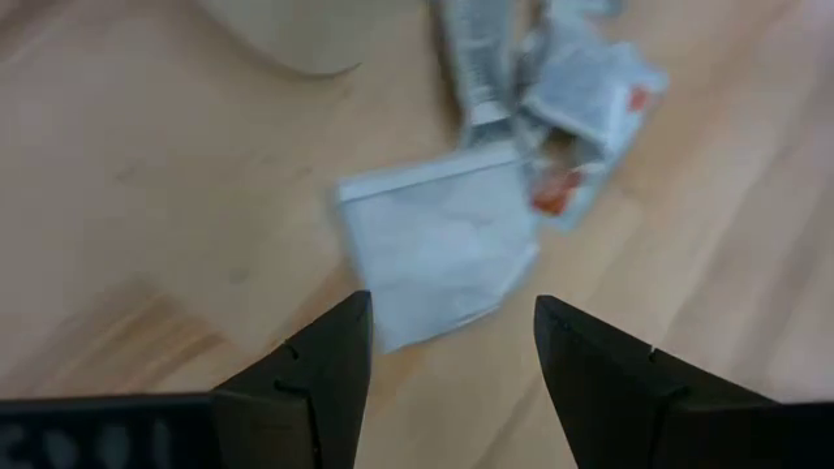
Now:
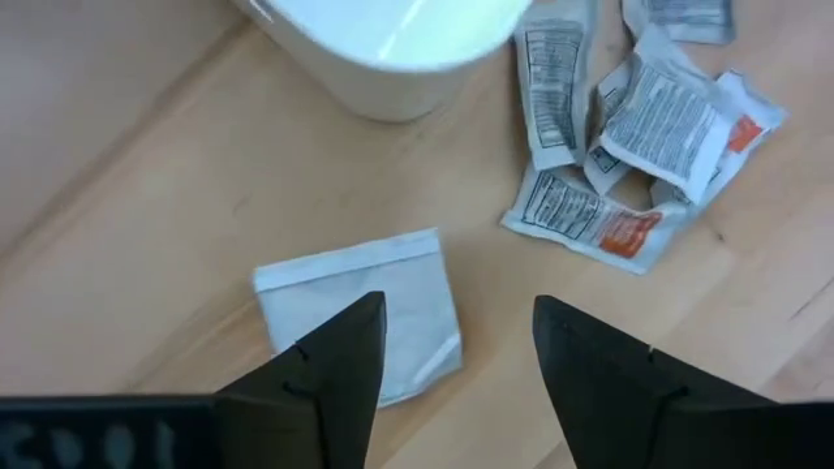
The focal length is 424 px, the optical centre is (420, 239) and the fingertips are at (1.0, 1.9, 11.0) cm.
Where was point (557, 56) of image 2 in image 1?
[480, 12]
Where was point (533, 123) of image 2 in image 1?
[465, 77]
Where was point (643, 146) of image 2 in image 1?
[565, 103]
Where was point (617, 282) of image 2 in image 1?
[551, 237]
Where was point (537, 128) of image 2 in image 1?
[469, 83]
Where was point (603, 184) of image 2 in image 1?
[532, 139]
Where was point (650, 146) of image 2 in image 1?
[571, 104]
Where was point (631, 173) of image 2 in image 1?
[553, 131]
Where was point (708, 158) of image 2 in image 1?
[616, 116]
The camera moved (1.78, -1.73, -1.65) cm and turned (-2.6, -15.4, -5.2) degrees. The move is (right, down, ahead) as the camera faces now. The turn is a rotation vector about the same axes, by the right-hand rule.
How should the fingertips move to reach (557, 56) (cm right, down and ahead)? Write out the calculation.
Match in image 1: (480, 12)
Lens distortion: small
With the camera's turn undone = (480, 12) rotated by (2.6, 15.4, 5.2) degrees = (632, -22)
Parallax in y = -22 − 56 = -78 px
Pixels from centre = -22 − 239 = -261 px
Depth = (focal length × move down − pixels from centre × move ahead) / parallax = (424 × (-1.73) − (-261) × (-1.65)) / (-78) = (-733.52 − 430.65) / (-78) = -1164.17 / (-78) = 14.9 cm
Right of the camera = (x − centre x) × depth / focal length = (557 − 420) × 14.9 / 424 = 4.8 cm
Down from the camera = (y − centre y) × depth / focal length = (56 − 239) × 14.9 / 424 = -6.4 cm
From the fingertips = (right, down, depth) − fingertips = (4.8, -6.4, 14.9) − (1.0, 1.9, 11.0) = (3.8, -8.3, 3.9) cm
Between the fingers? no
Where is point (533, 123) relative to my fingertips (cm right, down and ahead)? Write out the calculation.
Match in image 1: (465, 77)
Lens distortion: small
With the camera's turn undone = (465, 77) rotated by (2.6, 15.4, 5.2) degrees = (606, 52)
Parallax in x = 606 − 533 = 73 px
Pixels from centre = 606 − 420 = 186 px
Depth = (focal length × move right − pixels from centre × move ahead) / parallax = (424 × 1.78 − 186 × (-1.65)) / 73 = (754.72 − (-306.9)) / 73 = 1061.62 / 73 = 14.5 cm
Right of the camera = (x − centre x) × depth / focal length = (533 − 420) × 14.5 / 424 = 3.9 cm
Down from the camera = (y − centre y) × depth / focal length = (123 − 239) × 14.5 / 424 = -4.0 cm
From the fingertips = (right, down, depth) − fingertips = (3.9, -4.0, 14.5) − (1.0, 1.9, 11.0) = (2.9, -5.9, 3.5) cm
Between the fingers? no
